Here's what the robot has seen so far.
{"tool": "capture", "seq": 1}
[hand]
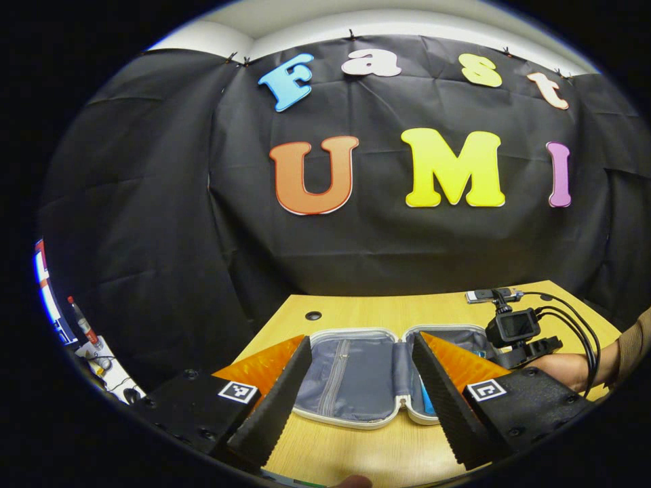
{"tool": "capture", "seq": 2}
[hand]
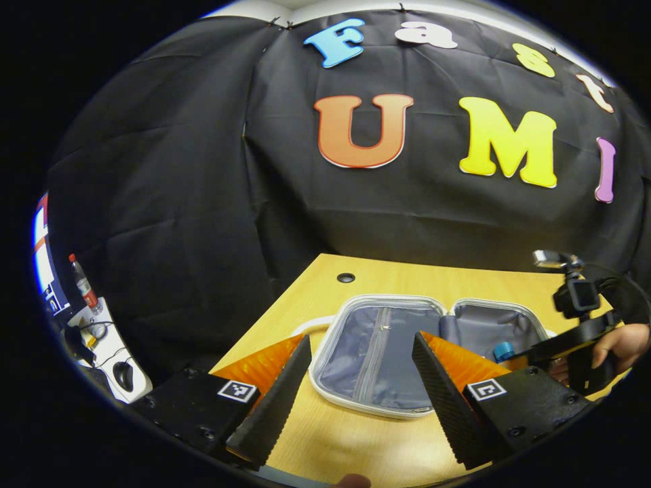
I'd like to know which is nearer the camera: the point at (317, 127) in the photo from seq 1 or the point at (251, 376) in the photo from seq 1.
point at (251, 376) in the photo from seq 1
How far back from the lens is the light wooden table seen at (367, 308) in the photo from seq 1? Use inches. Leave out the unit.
24.7
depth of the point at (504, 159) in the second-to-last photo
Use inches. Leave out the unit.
18.1
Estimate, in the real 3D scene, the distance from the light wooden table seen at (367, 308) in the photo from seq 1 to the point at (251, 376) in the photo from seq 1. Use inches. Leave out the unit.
23.1
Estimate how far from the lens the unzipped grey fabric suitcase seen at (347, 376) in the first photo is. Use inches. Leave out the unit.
12.4
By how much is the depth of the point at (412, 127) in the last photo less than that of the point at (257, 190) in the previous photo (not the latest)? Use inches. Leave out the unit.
8.5
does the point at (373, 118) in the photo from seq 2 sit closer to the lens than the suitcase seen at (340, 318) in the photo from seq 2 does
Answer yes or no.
no
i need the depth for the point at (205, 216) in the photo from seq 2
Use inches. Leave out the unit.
23.3
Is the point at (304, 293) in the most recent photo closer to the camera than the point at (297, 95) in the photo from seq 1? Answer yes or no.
yes
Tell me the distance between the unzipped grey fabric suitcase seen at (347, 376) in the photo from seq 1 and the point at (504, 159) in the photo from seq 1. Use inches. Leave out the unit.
31.8
